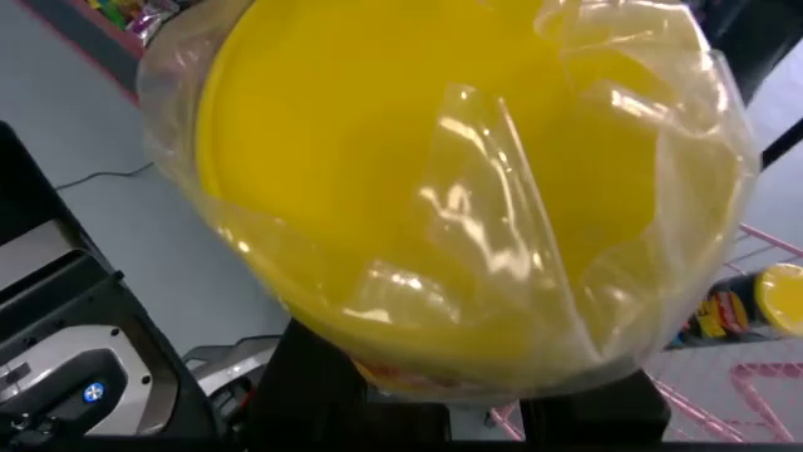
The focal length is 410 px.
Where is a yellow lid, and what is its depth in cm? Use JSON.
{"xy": [779, 288], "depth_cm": 39.1}
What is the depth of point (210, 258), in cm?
132.0
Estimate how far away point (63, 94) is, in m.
1.69
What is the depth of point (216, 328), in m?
1.23
